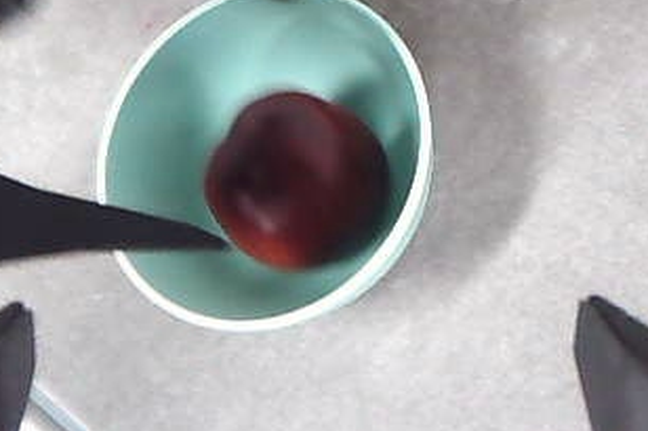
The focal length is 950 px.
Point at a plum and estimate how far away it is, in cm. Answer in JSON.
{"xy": [297, 179], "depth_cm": 29.8}
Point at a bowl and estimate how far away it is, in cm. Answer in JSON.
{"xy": [169, 80], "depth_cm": 35.0}
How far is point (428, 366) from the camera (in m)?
0.324
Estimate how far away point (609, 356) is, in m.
0.109
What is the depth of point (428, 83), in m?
0.360
